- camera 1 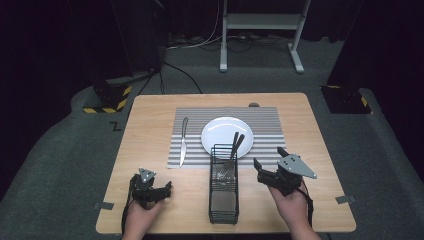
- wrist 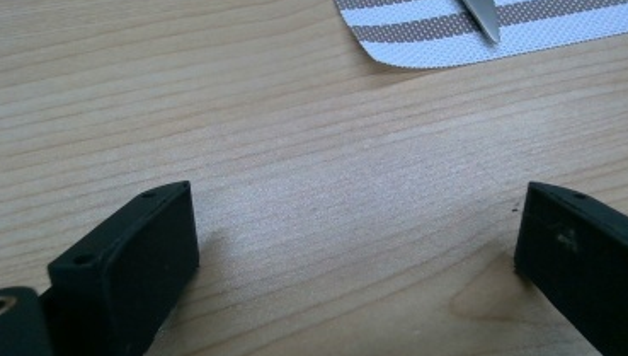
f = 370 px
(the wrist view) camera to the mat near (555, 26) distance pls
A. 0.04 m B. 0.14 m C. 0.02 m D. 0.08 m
B. 0.14 m
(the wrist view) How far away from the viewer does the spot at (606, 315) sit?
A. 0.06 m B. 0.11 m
A. 0.06 m
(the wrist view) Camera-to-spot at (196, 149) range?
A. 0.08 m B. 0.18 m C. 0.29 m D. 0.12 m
D. 0.12 m
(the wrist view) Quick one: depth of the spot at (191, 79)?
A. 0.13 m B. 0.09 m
A. 0.13 m
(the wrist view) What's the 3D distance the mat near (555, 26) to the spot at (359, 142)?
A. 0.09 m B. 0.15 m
A. 0.09 m
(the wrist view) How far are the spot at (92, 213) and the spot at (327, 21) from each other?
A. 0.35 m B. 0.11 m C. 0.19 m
B. 0.11 m
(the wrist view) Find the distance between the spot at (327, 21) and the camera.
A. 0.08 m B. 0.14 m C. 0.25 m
B. 0.14 m
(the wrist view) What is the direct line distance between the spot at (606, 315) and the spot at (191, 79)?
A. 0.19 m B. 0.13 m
B. 0.13 m
